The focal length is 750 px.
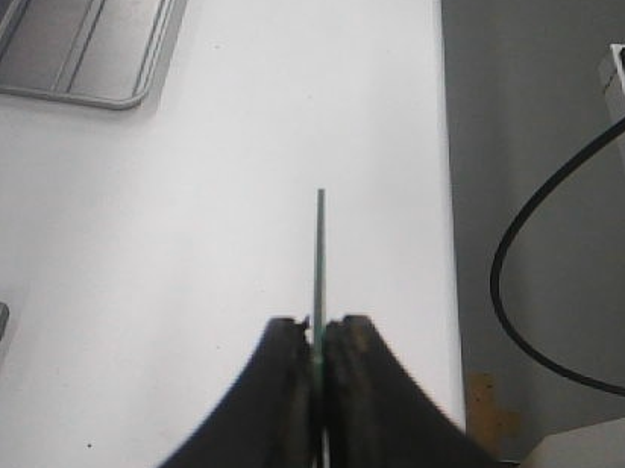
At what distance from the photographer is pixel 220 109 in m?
0.44

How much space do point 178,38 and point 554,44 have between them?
1.34 meters

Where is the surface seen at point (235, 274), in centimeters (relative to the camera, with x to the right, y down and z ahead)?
(-3.9, 2.1, 38.2)

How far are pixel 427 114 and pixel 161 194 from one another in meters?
0.17

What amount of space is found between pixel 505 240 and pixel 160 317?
0.24m

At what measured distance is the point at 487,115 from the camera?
4.861 ft

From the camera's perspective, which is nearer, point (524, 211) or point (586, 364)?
point (524, 211)

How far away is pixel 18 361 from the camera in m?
0.34

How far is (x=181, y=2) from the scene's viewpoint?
1.598 ft

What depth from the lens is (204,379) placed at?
1.142 feet

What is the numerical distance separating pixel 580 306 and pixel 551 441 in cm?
39.6

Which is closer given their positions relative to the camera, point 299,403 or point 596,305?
point 299,403

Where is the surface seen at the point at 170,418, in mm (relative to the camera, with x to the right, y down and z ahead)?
(-63, 82, 336)

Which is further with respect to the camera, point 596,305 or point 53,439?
point 596,305

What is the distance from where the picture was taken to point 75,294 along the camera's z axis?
0.36 m

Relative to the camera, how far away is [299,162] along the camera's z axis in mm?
429

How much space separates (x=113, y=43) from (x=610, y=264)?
112.7cm

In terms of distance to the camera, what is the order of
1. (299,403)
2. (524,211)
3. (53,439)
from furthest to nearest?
(524,211) → (53,439) → (299,403)

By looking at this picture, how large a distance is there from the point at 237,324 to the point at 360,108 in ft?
0.55

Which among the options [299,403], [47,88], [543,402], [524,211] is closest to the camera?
[299,403]

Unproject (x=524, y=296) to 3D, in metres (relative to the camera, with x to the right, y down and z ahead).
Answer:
(0.363, 0.106, 1.291)

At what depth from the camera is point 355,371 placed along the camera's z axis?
0.09m

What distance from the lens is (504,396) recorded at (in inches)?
45.78
